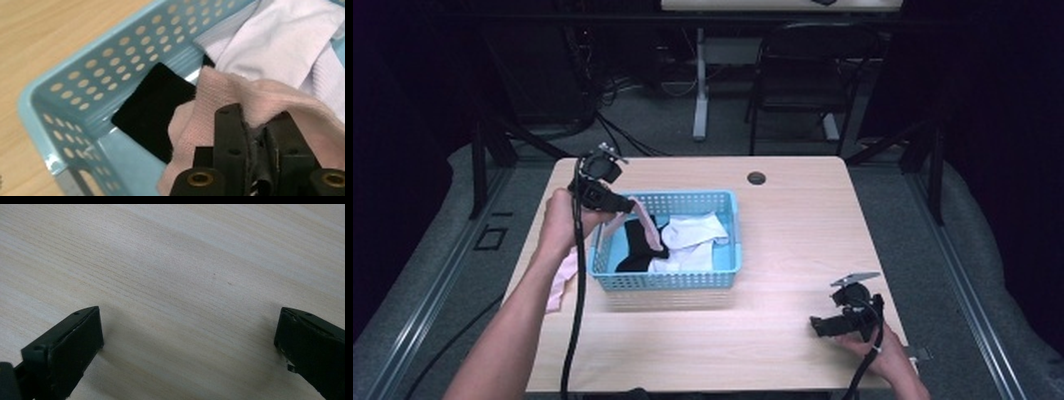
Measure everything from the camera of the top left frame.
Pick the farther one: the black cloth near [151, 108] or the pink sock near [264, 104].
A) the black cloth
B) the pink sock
A)
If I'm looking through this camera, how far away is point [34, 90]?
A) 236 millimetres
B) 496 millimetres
A)
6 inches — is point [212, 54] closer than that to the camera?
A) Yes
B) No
B)
